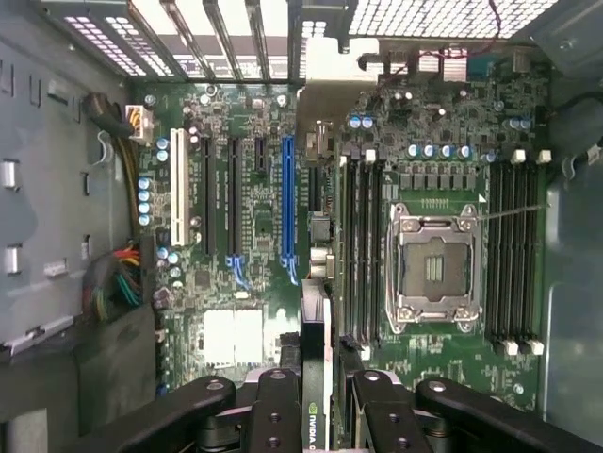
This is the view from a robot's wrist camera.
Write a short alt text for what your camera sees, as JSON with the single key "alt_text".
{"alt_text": "A black gripper holding an NVIDIA-branded card above a green circuit board inside an open computer case"}

How far away does point column 343, row 160 sit from the point where this was shot? Write numbers in words.
Twenty-seven centimetres

How far is it from the CPU socket located at column 431, row 269 over to the gpu located at column 317, row 396? Write numbers in words.
Nineteen centimetres

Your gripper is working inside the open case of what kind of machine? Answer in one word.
Computer

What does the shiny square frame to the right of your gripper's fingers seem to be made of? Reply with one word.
Metal

Which is closer to the camera if you compare the gpu located at column 317, row 396 and point column 130, row 229?
The gpu located at column 317, row 396

